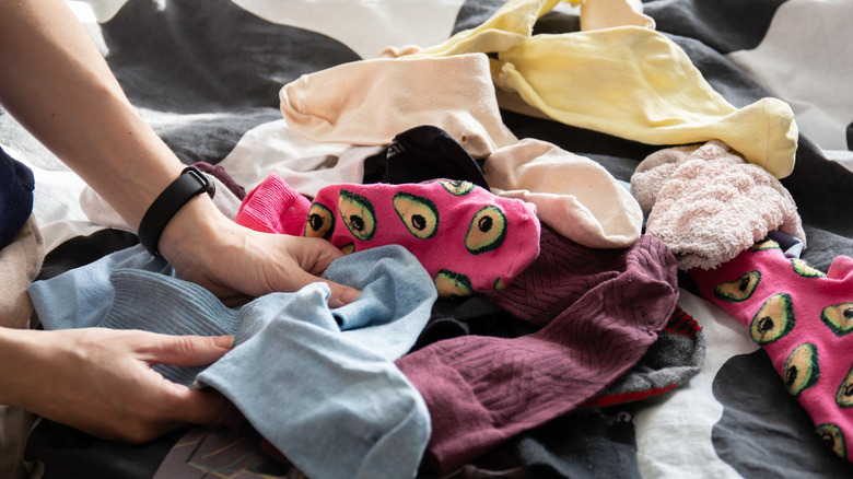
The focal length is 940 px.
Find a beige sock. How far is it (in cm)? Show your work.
Location: (399, 102)
Endpoints: (281, 102), (495, 102)
Size in pixels = 495 - 281 = 214 px
Physical size ~ 18.7 cm
Distance from the camera = focal length * physical size / size in pixels = 940 * 18.7 / 214 = 82.1 cm
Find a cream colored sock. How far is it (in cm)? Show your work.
Location: (644, 94)
Endpoints: (502, 53), (795, 140)
Size in pixels = sqrt((795 - 502)**2 + (140 - 53)**2) = 306 px
Physical size ~ 27.6 cm
Distance from the camera = focal length * physical size / size in pixels = 940 * 27.6 / 306 = 84.8 cm
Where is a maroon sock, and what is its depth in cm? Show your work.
Location: (552, 357)
Endpoints: (428, 446), (670, 254)
Size in pixels = sqrt((670 - 428)**2 + (446 - 254)**2) = 309 px
Physical size ~ 19.8 cm
Distance from the camera = focal length * physical size / size in pixels = 940 * 19.8 / 309 = 60.2 cm
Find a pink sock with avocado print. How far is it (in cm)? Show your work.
Location: (433, 229)
Endpoints: (311, 205), (538, 248)
Size in pixels = sqrt((538 - 311)**2 + (248 - 205)**2) = 231 px
Physical size ~ 16.5 cm
Distance from the camera = focal length * physical size / size in pixels = 940 * 16.5 / 231 = 67.1 cm
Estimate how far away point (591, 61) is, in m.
0.857
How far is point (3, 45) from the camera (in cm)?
66.9
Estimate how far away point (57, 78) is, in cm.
68.1
